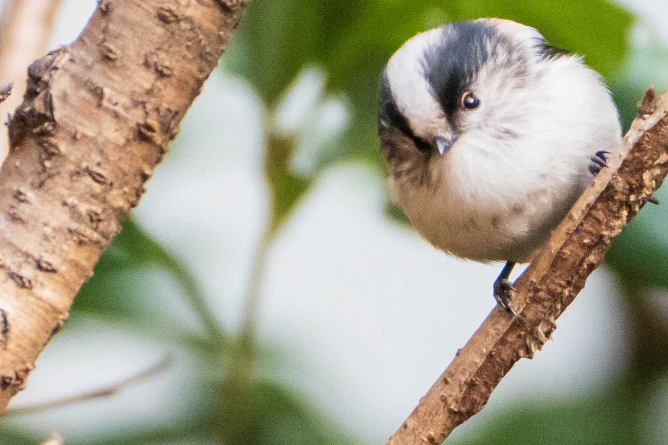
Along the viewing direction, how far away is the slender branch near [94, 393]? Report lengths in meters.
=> It's about 0.285 meters away.
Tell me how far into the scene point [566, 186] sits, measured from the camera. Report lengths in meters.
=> Around 0.335 meters.
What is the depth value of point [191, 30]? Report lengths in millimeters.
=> I'd say 276 millimeters.
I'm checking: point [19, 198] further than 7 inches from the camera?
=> Yep.
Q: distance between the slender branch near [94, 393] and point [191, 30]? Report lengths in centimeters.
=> It's about 7.8 centimeters.
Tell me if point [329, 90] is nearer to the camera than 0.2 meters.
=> Nope.
